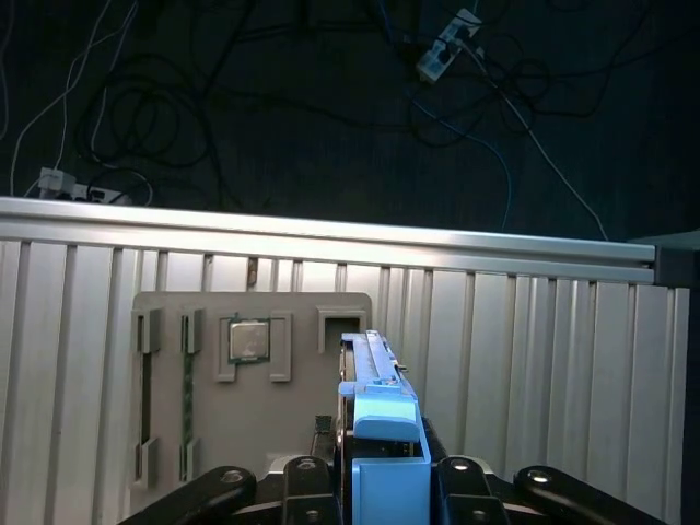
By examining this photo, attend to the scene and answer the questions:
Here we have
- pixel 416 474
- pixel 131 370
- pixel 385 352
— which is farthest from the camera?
pixel 131 370

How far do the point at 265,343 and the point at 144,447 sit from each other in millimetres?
127

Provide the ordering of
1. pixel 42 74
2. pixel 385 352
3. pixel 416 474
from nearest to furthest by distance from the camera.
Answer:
pixel 416 474 < pixel 385 352 < pixel 42 74

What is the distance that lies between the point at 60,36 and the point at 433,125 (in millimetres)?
1090

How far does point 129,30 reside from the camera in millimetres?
1215

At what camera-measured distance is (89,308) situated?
0.378 metres

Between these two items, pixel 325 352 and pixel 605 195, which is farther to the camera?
pixel 605 195

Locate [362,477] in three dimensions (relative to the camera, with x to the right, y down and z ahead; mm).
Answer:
(3, 53, 110)

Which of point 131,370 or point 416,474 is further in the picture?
point 131,370

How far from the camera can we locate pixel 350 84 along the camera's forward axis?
1.242 metres

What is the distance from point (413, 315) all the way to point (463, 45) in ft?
3.751

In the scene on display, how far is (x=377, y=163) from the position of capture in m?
1.247

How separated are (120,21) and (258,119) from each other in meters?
0.482

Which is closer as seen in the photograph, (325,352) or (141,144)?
(325,352)

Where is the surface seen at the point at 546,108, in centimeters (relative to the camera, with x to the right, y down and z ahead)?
(58.4, -47.5, 127.8)

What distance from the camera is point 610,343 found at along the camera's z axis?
0.408m

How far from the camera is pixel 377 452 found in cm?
11.8

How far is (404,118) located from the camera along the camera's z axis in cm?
125.5

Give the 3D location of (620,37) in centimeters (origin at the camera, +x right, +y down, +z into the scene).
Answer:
(81.7, -69.6, 129.0)

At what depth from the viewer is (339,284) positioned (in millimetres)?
394

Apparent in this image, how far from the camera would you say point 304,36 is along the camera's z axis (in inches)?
48.52

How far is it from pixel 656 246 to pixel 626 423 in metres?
0.172

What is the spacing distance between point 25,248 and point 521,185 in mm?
1218
